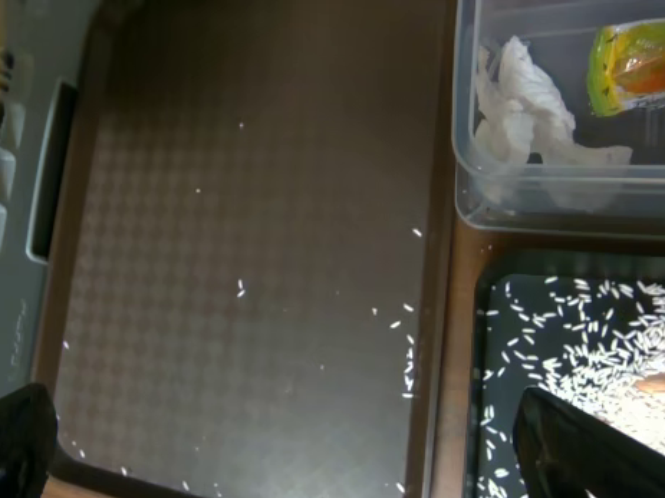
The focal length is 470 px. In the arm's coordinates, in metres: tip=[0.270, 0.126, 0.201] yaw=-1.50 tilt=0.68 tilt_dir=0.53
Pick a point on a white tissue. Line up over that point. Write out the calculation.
White tissue: at (527, 127)
Where the gripper would land: (394, 365)
Offset right in the picture ≈ 0.081 m
Offset up in the picture ≈ 0.134 m
Picture right, in the arm's axes = (cos(yaw), sin(yaw)) = (cos(-1.50), sin(-1.50)) = (0.071, -0.997)
Picture up, in the arm's axes = (-sin(yaw), cos(yaw)) = (0.997, 0.071)
Move = offset right * picture right + offset up * picture up = 0.081 * (0.071, -0.997) + 0.134 * (0.997, 0.071) = (0.139, -0.071) m
Goal = tip + move = (0.270, 0.126) + (0.139, -0.071) = (0.409, 0.055) m
Distance to move = sqrt(0.139^2 + (-0.071)^2) = 0.156 m
Lined up to begin with (within 0.02 m)? 0.156 >= 0.02, so no
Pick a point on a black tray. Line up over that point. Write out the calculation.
Black tray: at (523, 267)
Where the gripper would land: (394, 365)
Offset right in the picture ≈ 0.075 m
Offset up in the picture ≈ 0.057 m
Picture right, in the arm's axes = (cos(yaw), sin(yaw)) = (cos(-1.50), sin(-1.50)) = (0.071, -0.997)
Picture up, in the arm's axes = (-sin(yaw), cos(yaw)) = (0.997, 0.071)
Move = offset right * picture right + offset up * picture up = 0.075 * (0.071, -0.997) + 0.057 * (0.997, 0.071) = (0.062, -0.071) m
Goal = tip + move = (0.270, 0.126) + (0.062, -0.071) = (0.332, 0.055) m
Distance to move = sqrt(0.062^2 + (-0.071)^2) = 0.094 m
Lined up to begin with (within 0.02 m)? 0.094 >= 0.02, so no
